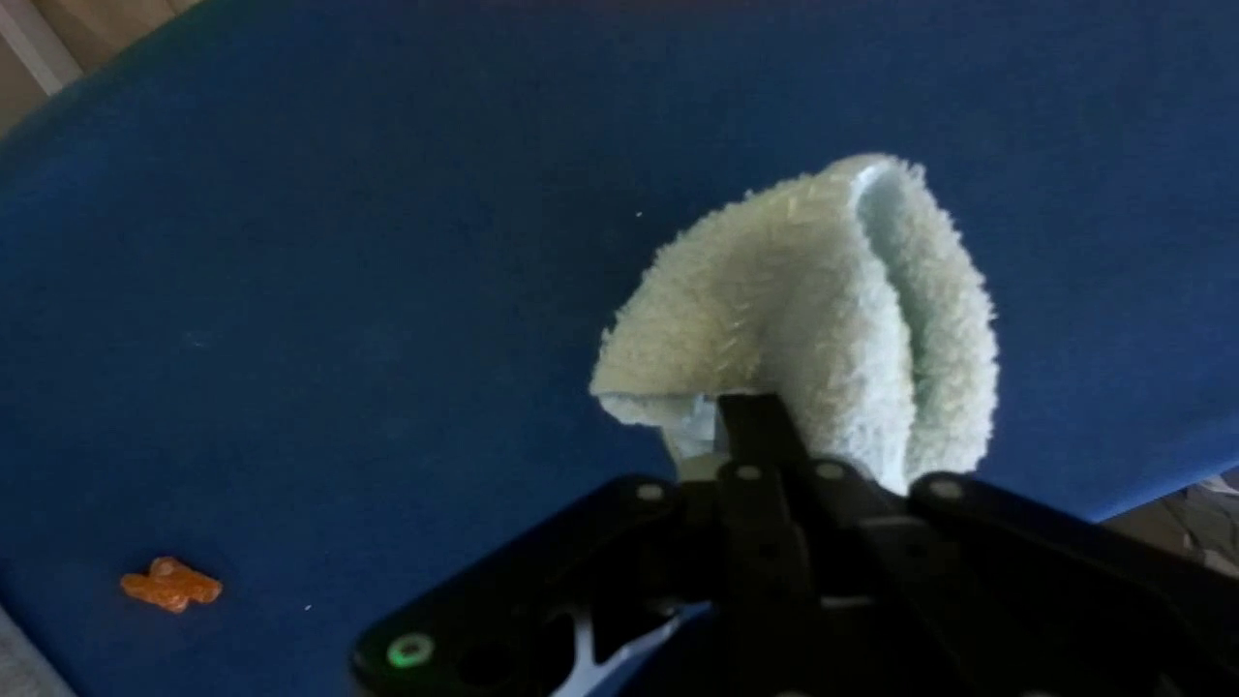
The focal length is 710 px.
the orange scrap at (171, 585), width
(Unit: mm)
approx. 21 mm
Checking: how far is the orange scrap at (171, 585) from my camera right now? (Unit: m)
approx. 0.307 m
